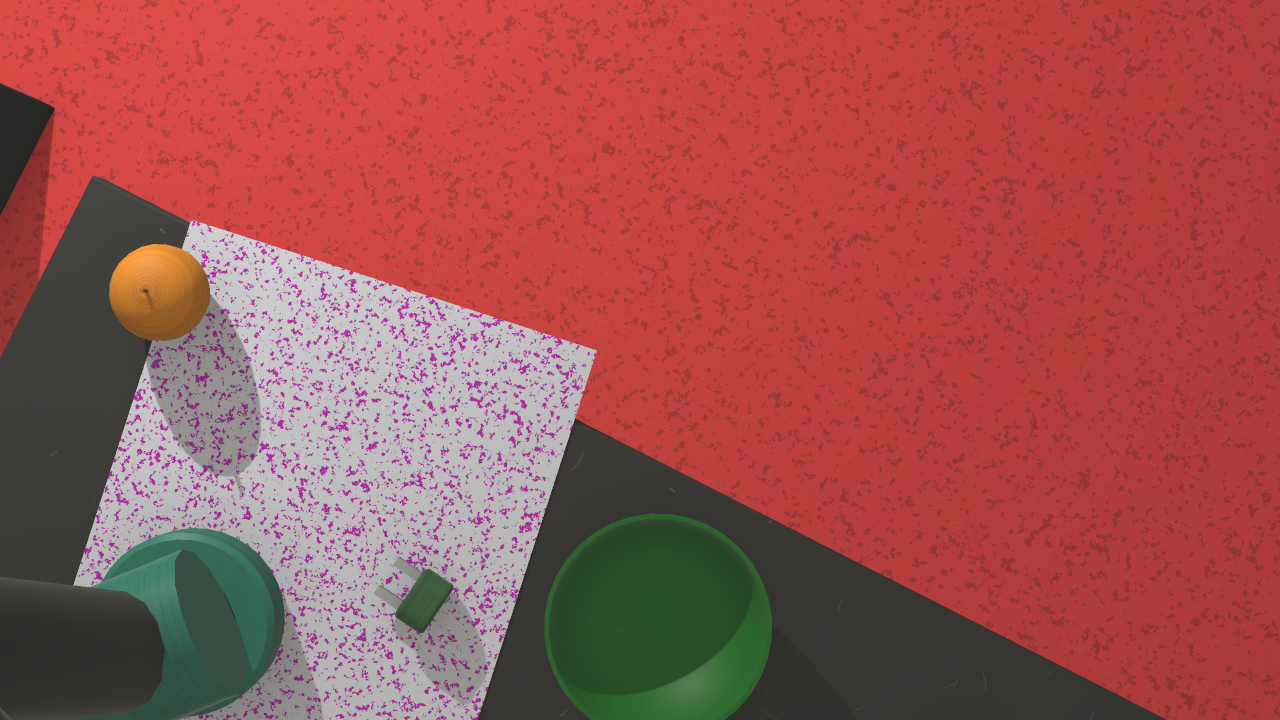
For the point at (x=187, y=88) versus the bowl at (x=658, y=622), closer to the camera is the bowl at (x=658, y=622).
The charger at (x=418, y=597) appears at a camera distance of 101.7 cm.
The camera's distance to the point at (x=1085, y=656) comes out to 172.8 cm.
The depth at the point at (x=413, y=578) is 102.7 cm.
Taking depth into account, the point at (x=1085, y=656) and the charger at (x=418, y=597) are 95.9 cm apart.
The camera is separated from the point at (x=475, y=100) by 172.7 cm.
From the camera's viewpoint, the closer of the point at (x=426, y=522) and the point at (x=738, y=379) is the point at (x=426, y=522).
